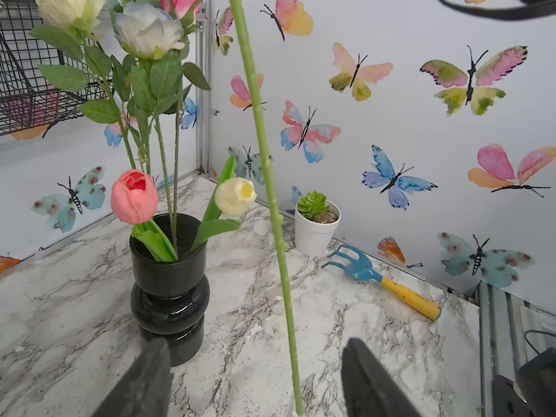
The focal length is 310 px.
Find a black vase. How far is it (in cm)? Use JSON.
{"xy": [172, 286], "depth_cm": 35.4}
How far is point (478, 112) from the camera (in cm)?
53.7
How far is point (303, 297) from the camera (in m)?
0.546
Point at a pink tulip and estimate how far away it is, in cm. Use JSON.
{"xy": [135, 195], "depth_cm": 22.3}
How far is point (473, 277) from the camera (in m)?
0.635
